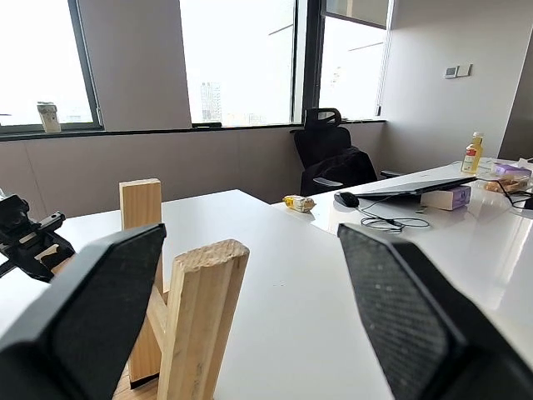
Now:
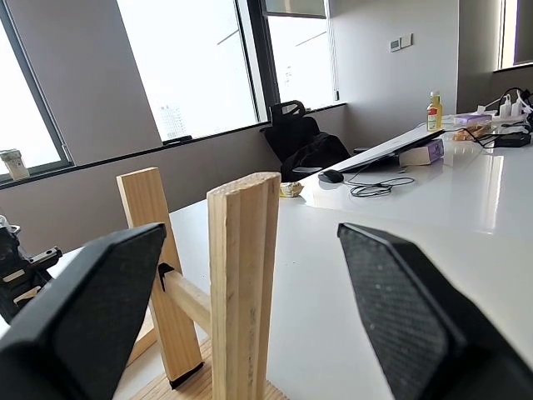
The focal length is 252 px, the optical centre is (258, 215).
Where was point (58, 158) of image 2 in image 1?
[91, 120]
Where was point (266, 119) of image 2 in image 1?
[299, 121]
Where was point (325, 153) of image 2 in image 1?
[350, 169]
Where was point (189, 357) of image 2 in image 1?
[152, 361]
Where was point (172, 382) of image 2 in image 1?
[132, 383]
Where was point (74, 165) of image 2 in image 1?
[104, 130]
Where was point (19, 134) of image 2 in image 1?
[59, 89]
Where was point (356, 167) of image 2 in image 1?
[375, 196]
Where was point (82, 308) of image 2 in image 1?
on the gripper
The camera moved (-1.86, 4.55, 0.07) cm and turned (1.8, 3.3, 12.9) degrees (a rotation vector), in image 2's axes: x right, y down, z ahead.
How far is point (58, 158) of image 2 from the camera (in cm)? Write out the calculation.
Same point in image 1: (91, 120)
Lens distortion: small
Corrected for the turn = (91, 120) rotated by (-1.8, -3.3, -12.9) degrees = (54, 167)
Shift in y = 167 - 158 = 9 px, too small to triangulate
Estimated depth: about 128.9 cm
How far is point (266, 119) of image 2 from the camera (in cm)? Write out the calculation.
Same point in image 1: (299, 121)
Lens distortion: small
Corrected for the turn = (299, 121) rotated by (-1.8, -3.3, -12.9) degrees = (263, 125)
Shift in y = 125 - 119 = 6 px, too small to triangulate
Estimated depth: about 200.0 cm
